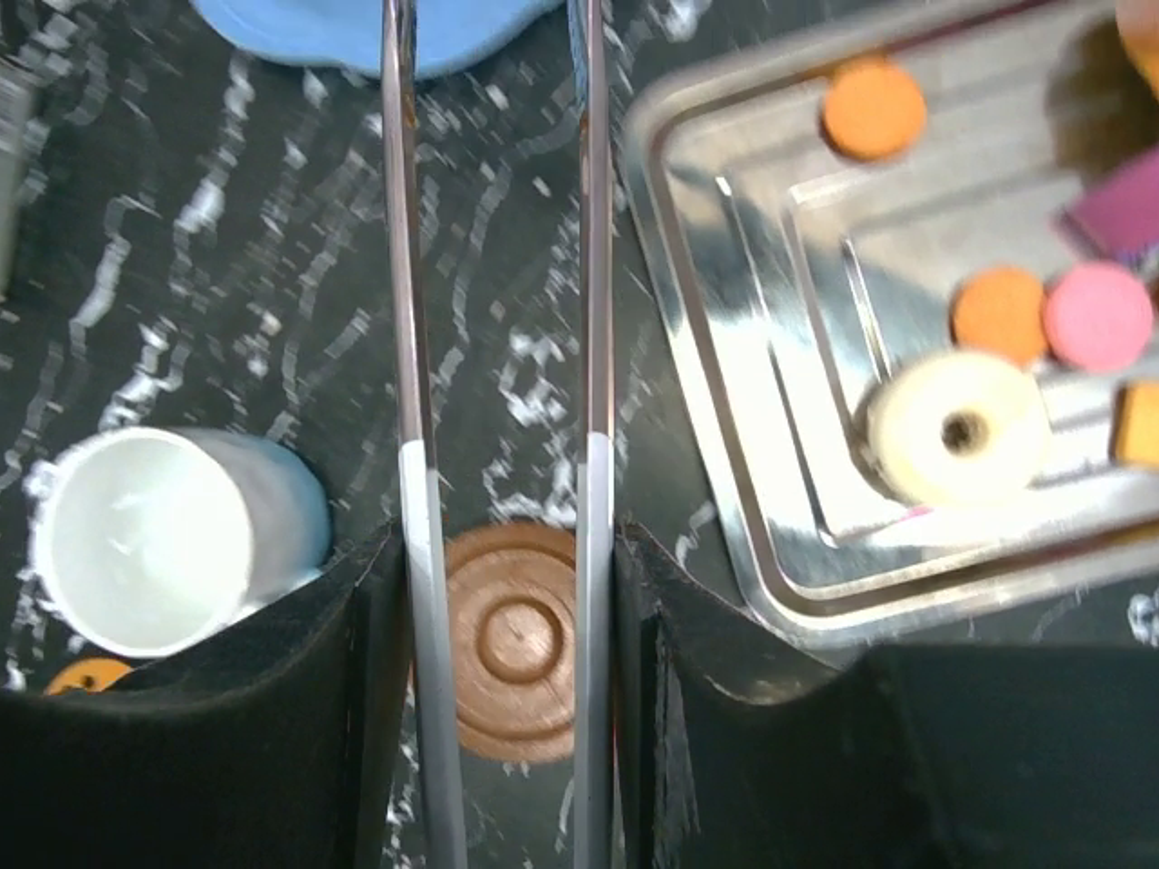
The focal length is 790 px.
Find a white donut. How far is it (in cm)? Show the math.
Position in the image: (958, 424)
Endpoints: (868, 433), (1049, 421)
Apparent size = sqrt((1049 - 868)^2 + (433 - 421)^2) = 181 px
True size: about 6.8 cm
Distance from the camera = focal length * true size / apparent size = 790 * 6.8 / 181 = 29.7 cm
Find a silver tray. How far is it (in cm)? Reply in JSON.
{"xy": [814, 248], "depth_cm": 34.9}
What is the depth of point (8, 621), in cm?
40.1
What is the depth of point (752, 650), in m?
0.08
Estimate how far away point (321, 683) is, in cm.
7.9
